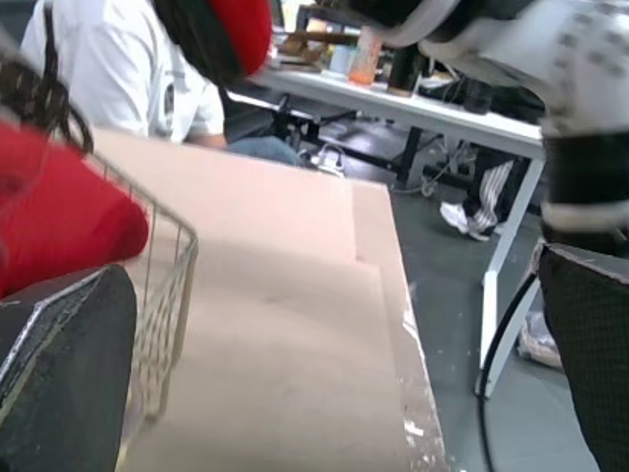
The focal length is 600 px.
pixel (332, 371) depth value = 0.387 m
camera distance difference pixel (125, 49) vs pixel (38, 379) = 0.839 m
distant one of pixel (309, 277), pixel (327, 382) = Pixel (309, 277)
pixel (396, 335) z-depth = 0.440 m
pixel (333, 269) z-depth = 0.510 m
